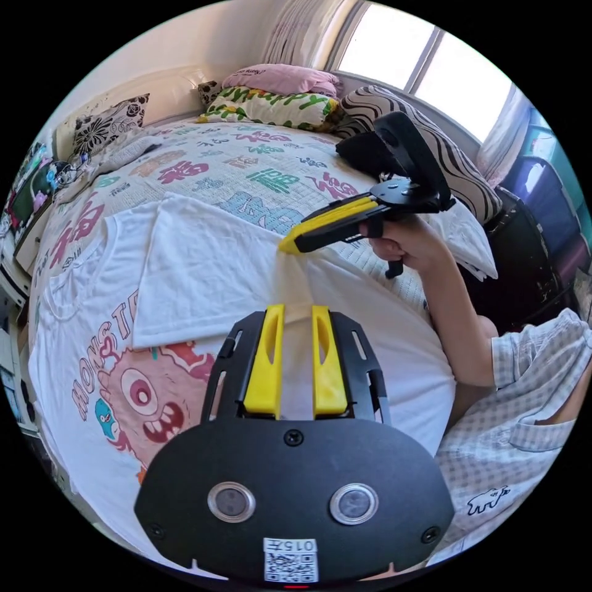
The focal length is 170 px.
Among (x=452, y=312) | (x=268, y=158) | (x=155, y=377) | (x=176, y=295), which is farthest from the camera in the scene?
(x=268, y=158)

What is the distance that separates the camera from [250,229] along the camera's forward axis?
0.197 metres

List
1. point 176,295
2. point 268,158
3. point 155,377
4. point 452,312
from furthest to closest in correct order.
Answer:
point 268,158 > point 452,312 > point 176,295 > point 155,377

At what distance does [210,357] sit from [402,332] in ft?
0.687

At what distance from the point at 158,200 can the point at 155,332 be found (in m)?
0.234

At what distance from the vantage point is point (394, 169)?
0.394m

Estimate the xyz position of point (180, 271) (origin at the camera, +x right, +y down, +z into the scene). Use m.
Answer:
(-0.124, -0.031, 0.153)

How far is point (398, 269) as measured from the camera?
20.2 cm

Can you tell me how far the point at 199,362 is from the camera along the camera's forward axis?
0.412 feet

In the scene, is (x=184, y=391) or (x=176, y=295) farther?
(x=176, y=295)

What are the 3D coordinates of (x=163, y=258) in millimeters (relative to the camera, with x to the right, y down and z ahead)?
(-153, -48, 154)

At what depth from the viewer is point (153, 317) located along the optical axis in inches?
5.03

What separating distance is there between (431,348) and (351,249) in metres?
0.178

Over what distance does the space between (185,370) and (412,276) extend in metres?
0.320

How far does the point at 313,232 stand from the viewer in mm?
157

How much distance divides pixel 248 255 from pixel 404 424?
0.254 metres

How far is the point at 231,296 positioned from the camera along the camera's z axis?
0.513 feet

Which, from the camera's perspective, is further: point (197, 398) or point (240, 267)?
point (240, 267)

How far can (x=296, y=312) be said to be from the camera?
0.166 metres

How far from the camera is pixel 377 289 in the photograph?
20.0 centimetres

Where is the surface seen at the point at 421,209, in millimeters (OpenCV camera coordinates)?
(111, -83, 120)

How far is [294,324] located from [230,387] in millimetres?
101

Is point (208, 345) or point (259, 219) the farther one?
point (259, 219)
